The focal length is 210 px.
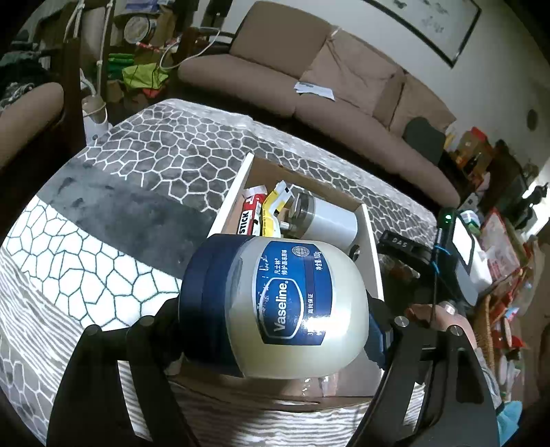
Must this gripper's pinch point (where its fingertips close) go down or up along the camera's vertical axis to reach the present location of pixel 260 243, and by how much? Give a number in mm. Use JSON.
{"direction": "up", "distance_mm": 25}

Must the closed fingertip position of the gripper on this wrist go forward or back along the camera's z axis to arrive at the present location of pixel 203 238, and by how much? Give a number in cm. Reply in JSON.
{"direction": "forward", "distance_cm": 10.5}

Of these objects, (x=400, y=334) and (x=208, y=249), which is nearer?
(x=400, y=334)

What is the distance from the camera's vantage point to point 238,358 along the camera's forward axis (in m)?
0.067

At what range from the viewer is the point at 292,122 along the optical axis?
0.893 meters

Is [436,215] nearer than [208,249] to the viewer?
No

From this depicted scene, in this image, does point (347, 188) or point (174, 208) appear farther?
point (347, 188)

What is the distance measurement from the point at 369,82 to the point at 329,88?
28.9cm

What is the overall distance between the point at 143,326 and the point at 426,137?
5.622 ft

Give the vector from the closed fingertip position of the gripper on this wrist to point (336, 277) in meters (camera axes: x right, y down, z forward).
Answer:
(0.026, -0.012, -0.047)

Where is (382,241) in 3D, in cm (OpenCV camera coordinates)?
(14.7, 2.7, 26.0)

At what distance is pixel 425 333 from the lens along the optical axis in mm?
64

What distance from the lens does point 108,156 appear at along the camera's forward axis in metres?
0.248

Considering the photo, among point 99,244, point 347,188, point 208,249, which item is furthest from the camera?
point 347,188

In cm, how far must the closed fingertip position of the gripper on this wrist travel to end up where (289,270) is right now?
5.1

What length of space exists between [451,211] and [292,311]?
275 millimetres

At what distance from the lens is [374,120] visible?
45.32 inches

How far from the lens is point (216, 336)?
68mm

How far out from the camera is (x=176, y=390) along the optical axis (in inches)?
4.93

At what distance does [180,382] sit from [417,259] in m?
0.280

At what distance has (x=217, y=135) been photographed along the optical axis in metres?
0.378

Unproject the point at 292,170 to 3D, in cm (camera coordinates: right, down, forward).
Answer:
(2.4, -6.7, 27.2)

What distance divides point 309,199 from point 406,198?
1.501 ft

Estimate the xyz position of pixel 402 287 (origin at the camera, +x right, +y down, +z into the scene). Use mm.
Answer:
(222, 113, 306)

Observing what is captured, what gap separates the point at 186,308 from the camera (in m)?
0.072

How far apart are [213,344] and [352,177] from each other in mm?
479

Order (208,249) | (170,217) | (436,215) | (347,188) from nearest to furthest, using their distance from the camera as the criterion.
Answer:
(208,249), (170,217), (347,188), (436,215)
